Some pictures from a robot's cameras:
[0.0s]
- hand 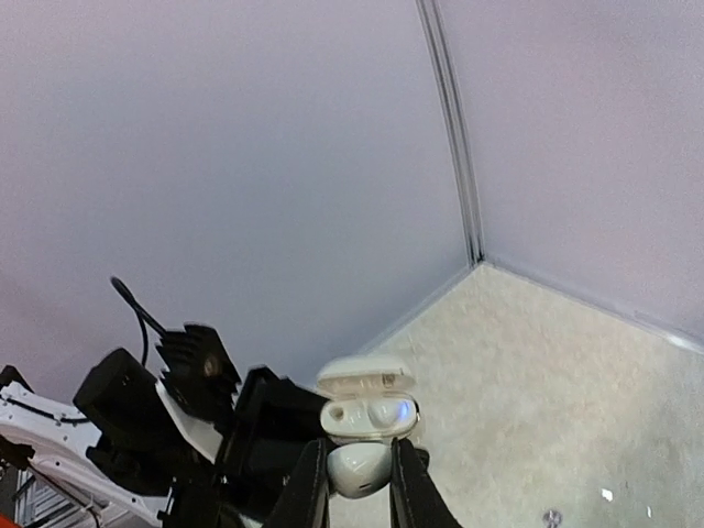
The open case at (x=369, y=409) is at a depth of 174 mm.
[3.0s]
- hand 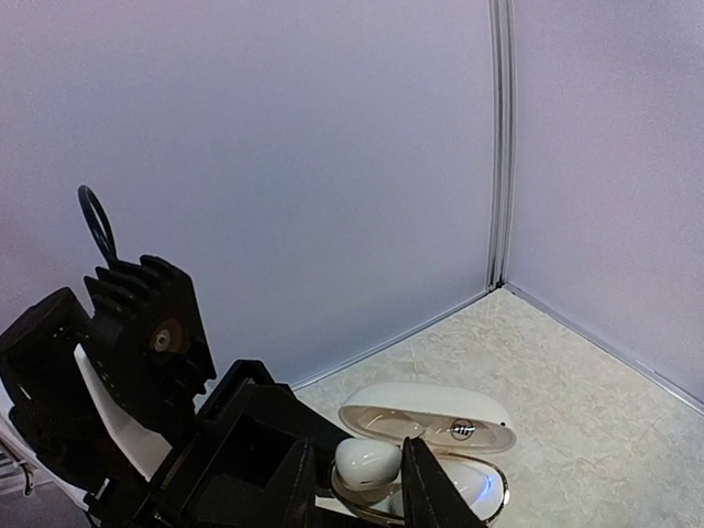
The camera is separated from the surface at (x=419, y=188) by 620 mm.
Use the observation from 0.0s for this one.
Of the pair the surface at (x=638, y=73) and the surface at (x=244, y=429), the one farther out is the surface at (x=638, y=73).
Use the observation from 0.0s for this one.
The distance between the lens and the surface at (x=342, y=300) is 710 mm.
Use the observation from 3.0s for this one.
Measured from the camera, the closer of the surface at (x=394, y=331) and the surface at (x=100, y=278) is the surface at (x=100, y=278).
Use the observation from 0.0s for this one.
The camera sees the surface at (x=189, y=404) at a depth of 172 mm.
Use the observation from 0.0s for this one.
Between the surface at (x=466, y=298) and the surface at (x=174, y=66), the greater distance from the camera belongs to the surface at (x=466, y=298).
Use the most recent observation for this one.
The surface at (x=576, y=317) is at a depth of 639 mm.
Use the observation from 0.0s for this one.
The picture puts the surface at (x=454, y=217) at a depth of 832 mm.
